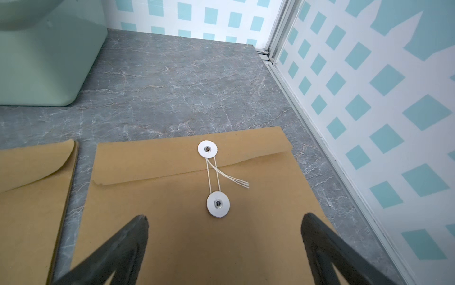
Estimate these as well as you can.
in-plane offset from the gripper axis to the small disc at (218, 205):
left 1 centimetre / down 5 centimetres
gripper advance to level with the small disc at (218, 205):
6 centimetres
